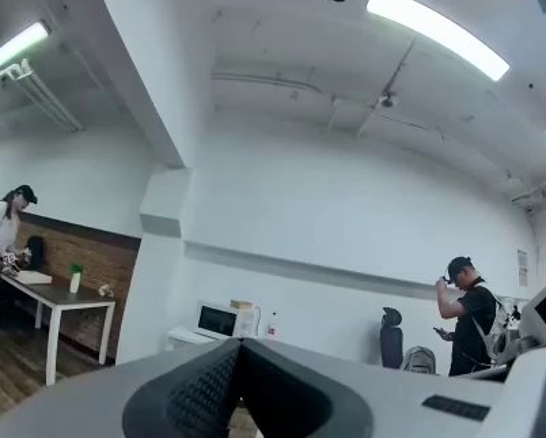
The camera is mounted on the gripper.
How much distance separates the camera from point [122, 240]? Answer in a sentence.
Seen from the camera, point [122, 240] lies at a depth of 185cm.
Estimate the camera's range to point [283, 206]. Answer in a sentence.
In camera coordinates, point [283, 206] has a depth of 197cm.
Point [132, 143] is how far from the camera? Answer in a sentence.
Point [132, 143] appears at a camera distance of 210cm.
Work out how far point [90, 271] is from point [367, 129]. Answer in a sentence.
The 3D distance between point [90, 271] and point [367, 129] comes to 361cm.
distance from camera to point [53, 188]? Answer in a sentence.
The depth of point [53, 188] is 180cm.
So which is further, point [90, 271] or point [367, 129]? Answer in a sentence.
Of point [90, 271] and point [367, 129], the more distant from the viewpoint is point [367, 129].
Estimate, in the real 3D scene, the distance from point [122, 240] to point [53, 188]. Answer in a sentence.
Point [53, 188] lies at a distance from point [122, 240] of about 142cm.
